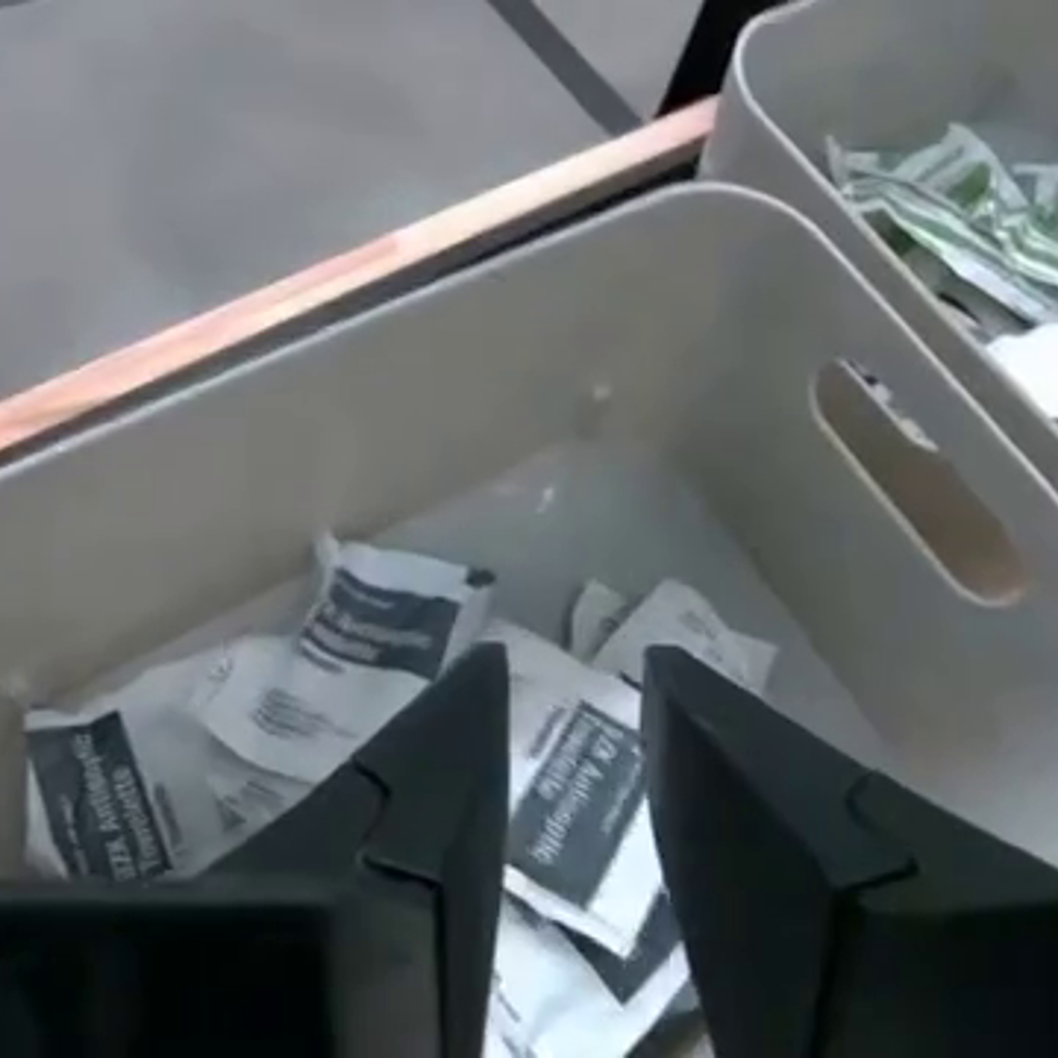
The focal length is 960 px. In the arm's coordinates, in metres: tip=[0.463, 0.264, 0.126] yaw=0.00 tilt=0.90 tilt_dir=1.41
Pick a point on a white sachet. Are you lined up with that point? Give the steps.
White sachet: pixel (401, 612)
Where the gripper would land if it went straight down: (445, 878)
Offset right in the image ≈ -0.013 m
Offset up in the image ≈ 0.051 m
Image right, in the arm's axes = (cos(yaw), sin(yaw)) = (cos(0.00), sin(0.00)) = (1.000, 0.000)
Image up, in the arm's axes = (-sin(yaw), cos(yaw)) = (0.000, 1.000)
Move = offset right × image right + offset up × image up = -0.013 × (1.000, 0.000) + 0.051 × (0.000, 1.000) = (-0.013, 0.051) m
New position = tip + move = (0.463, 0.264) + (-0.013, 0.051) = (0.450, 0.315) m
Distance to move = √((-0.013)² + 0.051²) = 0.053 m
Lined up (within 0.02 m)? 0.053 ≥ 0.02, so no
